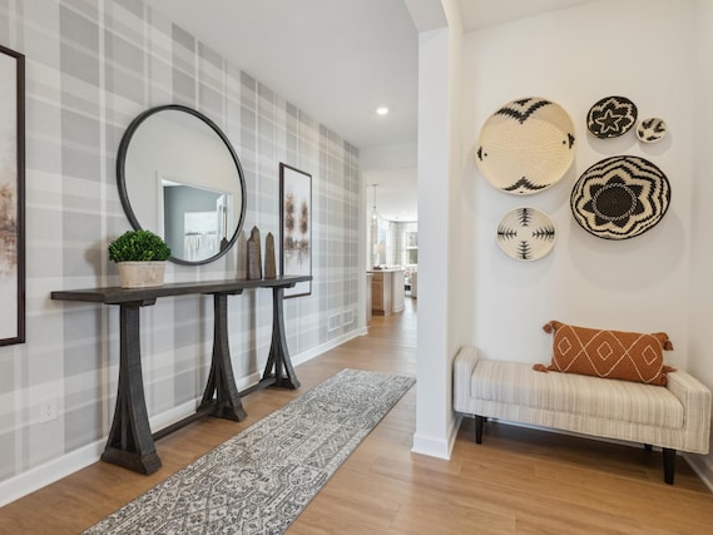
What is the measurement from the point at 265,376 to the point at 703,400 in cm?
280

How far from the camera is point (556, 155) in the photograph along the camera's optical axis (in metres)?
2.31

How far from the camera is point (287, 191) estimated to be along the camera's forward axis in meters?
3.74

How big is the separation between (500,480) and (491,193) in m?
1.69

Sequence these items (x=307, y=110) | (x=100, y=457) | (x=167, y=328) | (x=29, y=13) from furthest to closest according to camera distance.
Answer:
(x=307, y=110)
(x=167, y=328)
(x=100, y=457)
(x=29, y=13)

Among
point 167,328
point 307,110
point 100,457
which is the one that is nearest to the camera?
point 100,457

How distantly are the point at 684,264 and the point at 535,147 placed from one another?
1.07 m

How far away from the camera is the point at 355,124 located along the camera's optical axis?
4.40m

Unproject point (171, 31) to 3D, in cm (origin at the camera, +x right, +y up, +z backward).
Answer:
(-123, 156, -245)

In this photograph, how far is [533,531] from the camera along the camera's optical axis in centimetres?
154

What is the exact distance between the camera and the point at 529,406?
2.08 m

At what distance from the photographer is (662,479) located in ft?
6.31

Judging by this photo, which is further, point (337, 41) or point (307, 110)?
point (307, 110)

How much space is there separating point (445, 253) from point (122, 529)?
1.94 metres

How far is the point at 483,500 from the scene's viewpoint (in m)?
1.74

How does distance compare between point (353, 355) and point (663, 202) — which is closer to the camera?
point (663, 202)

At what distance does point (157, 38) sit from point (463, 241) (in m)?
2.38

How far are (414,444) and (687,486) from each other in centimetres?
132

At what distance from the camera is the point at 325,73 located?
318 centimetres

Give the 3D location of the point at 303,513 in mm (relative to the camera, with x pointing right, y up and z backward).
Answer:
(-233, -1079, -1635)

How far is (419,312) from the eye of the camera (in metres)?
2.16

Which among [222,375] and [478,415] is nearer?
[478,415]

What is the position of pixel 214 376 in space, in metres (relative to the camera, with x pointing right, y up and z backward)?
(-1.01, -0.78, -2.64)
